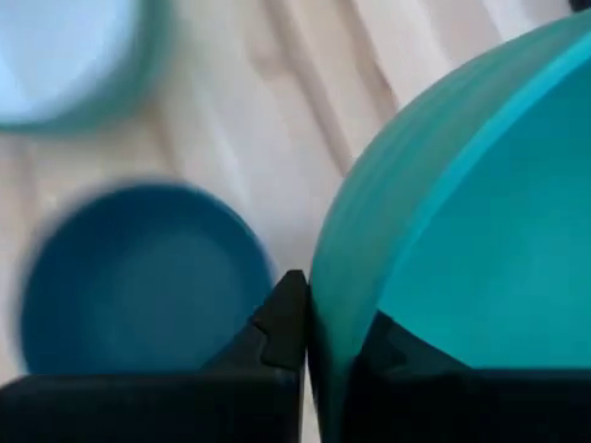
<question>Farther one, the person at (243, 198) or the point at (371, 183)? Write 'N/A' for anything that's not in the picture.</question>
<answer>N/A</answer>
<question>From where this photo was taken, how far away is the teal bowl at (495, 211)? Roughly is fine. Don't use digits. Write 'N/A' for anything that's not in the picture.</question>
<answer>thirteen centimetres</answer>
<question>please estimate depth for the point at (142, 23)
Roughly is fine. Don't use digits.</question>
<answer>twenty-three centimetres</answer>
